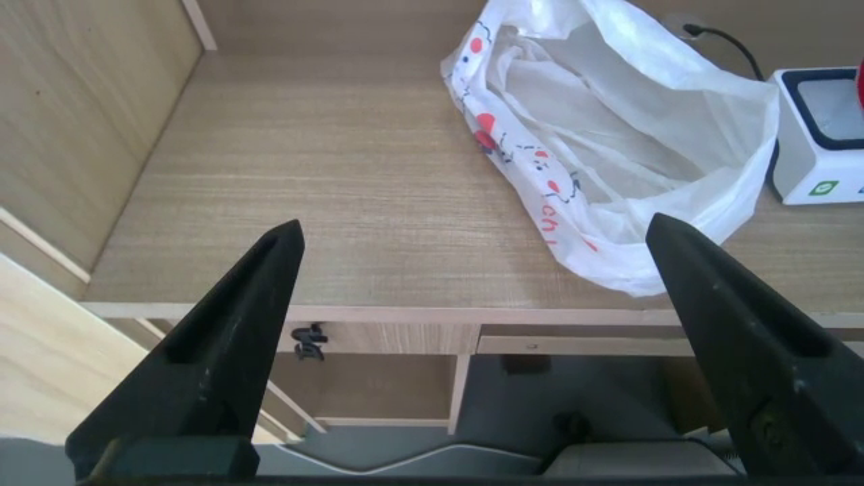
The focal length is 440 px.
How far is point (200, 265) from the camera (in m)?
0.355
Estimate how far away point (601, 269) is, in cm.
32.3
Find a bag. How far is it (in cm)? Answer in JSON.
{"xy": [625, 134], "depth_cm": 43.2}
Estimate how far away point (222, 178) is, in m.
0.400
